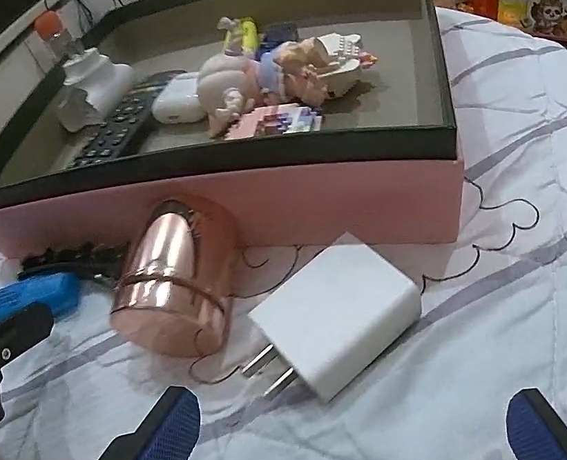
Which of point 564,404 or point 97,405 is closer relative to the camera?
point 564,404

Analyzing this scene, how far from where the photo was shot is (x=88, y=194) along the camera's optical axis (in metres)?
0.182

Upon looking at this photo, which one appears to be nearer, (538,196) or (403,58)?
(538,196)

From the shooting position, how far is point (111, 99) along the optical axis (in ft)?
0.930

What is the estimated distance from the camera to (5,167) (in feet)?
0.821

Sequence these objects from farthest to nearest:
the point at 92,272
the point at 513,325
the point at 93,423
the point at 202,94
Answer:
the point at 202,94
the point at 92,272
the point at 93,423
the point at 513,325

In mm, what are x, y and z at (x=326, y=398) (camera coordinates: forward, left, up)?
(136, -14, -57)

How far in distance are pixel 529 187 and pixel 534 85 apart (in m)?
0.088

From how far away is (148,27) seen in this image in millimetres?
350

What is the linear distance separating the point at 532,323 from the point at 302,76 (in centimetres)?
16.0

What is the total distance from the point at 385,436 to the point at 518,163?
0.460 feet

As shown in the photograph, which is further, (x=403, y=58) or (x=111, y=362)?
(x=403, y=58)

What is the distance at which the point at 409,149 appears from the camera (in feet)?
0.447

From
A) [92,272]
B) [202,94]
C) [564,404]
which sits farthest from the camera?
[202,94]

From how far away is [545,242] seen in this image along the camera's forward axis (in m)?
0.152

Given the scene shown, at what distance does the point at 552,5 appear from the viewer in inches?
27.92

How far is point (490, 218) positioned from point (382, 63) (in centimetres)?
14.2

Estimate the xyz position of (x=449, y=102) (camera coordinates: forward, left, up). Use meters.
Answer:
(0.135, -0.055, 0.045)

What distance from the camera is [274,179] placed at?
15.7 centimetres

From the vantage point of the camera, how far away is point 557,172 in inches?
6.75

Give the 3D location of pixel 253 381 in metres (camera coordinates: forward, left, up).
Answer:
(0.153, 0.012, -0.056)

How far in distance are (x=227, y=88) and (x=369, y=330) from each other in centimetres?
15.0

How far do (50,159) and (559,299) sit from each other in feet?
1.099
